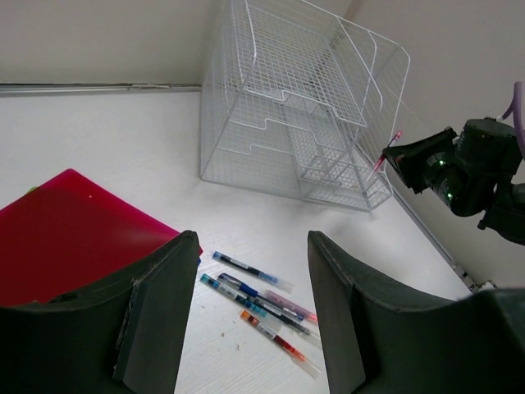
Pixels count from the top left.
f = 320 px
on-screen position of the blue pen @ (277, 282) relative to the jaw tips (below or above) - Below
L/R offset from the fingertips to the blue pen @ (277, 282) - 2.7 centimetres to the right
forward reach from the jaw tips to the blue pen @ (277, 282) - 14.7 centimetres
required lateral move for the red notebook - Left
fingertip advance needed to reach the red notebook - 15.2 centimetres
